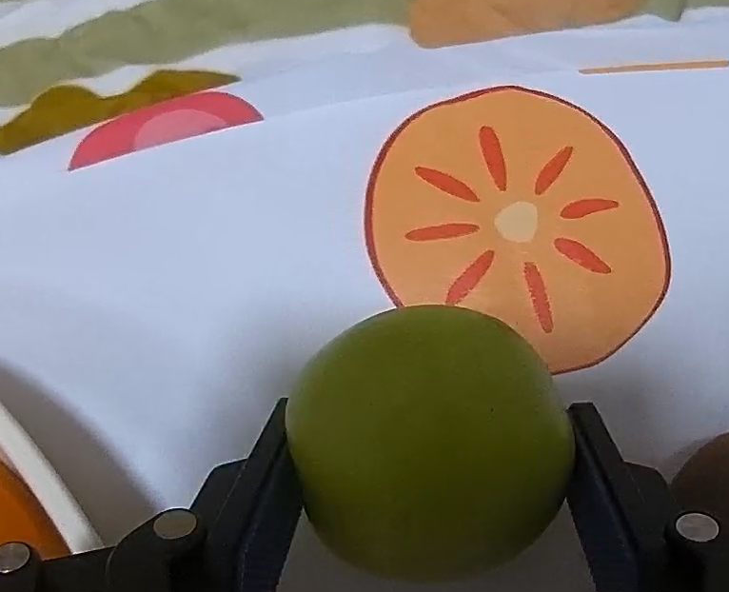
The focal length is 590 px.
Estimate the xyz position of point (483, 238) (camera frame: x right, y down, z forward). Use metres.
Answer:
(0.031, -0.015, 0.150)

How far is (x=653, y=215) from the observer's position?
150 mm

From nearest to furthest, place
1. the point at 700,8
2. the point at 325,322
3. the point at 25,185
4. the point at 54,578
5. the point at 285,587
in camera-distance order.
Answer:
1. the point at 54,578
2. the point at 285,587
3. the point at 325,322
4. the point at 25,185
5. the point at 700,8

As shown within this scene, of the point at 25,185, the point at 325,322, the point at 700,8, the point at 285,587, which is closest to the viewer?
the point at 285,587

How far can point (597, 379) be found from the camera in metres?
0.136

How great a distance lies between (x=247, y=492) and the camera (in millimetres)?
89

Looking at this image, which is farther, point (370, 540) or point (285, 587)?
point (285, 587)

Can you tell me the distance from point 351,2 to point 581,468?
38.9cm

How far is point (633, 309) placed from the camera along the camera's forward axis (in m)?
0.142

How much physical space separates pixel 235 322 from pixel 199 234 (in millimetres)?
27

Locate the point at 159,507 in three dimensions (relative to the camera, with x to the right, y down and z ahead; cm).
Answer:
(-5.1, 5.2, 13.1)

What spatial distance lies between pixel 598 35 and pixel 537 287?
0.115 m

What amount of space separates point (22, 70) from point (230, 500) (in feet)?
1.624

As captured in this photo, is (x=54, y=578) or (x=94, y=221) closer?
(x=54, y=578)

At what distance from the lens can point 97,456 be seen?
0.135 m

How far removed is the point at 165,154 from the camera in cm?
16.7

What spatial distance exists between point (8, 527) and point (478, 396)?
0.097m

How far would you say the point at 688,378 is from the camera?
13.5cm

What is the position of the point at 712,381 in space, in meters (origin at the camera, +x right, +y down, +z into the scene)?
(0.091, 0.024, 0.134)

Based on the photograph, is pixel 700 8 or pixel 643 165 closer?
pixel 643 165

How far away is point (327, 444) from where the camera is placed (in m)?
0.093

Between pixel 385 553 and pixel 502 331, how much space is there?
4.3 centimetres

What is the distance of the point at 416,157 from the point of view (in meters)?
0.158
